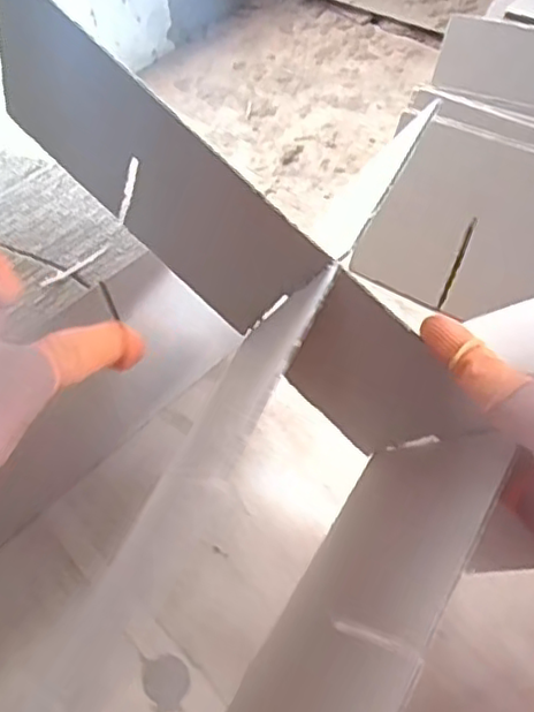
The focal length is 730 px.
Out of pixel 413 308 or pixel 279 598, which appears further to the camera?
pixel 413 308

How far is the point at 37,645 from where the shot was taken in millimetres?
444

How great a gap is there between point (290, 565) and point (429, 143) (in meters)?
0.323

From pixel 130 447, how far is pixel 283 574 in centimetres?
14.7

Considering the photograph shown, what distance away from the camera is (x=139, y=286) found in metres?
0.468

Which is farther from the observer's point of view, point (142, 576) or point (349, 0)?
point (349, 0)

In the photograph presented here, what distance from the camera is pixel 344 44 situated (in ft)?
2.654

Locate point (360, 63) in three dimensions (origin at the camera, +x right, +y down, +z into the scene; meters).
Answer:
(0.103, -0.322, 0.781)

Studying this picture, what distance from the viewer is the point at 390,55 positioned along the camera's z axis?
0.780 m

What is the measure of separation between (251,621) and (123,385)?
0.604 ft

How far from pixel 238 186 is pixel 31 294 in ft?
0.646

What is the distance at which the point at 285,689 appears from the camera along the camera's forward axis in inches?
12.88

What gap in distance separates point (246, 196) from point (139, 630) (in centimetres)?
27.6

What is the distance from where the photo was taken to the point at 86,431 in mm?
518

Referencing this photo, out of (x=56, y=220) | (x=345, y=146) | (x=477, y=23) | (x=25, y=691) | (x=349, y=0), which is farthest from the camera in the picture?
(x=349, y=0)

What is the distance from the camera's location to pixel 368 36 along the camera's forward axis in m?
0.810

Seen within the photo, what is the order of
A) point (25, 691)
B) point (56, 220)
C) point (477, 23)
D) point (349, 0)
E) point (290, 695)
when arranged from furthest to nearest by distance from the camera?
point (349, 0) → point (477, 23) → point (56, 220) → point (25, 691) → point (290, 695)

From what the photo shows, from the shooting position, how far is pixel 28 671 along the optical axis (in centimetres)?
43.5

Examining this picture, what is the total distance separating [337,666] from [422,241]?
0.349m

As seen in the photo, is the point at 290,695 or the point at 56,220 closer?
the point at 290,695

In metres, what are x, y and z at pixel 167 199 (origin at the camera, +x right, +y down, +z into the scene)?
(-0.048, -0.076, 0.352)

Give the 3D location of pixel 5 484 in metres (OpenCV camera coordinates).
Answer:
(-0.176, 0.086, 0.503)

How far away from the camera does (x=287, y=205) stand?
65.0 cm
